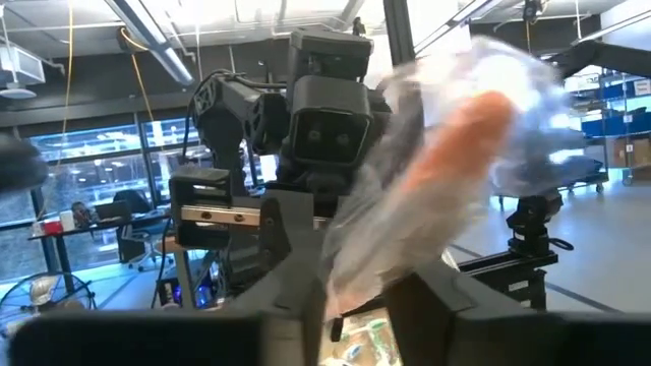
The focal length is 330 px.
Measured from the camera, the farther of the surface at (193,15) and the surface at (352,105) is the surface at (193,15).
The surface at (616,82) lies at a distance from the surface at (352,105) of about 19 ft.
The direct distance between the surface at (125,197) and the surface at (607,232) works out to 17 ft.
